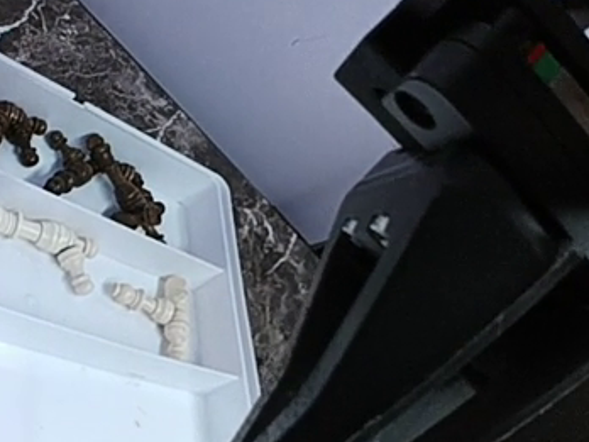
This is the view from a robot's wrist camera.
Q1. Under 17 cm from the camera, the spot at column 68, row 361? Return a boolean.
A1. False

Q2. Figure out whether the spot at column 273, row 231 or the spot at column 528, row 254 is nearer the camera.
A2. Going with the spot at column 528, row 254.

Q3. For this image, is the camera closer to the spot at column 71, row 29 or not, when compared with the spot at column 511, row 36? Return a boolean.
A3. False

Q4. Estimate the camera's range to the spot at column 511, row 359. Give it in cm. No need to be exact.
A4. It's 9 cm away.

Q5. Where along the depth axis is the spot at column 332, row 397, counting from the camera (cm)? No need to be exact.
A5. Depth: 9 cm.

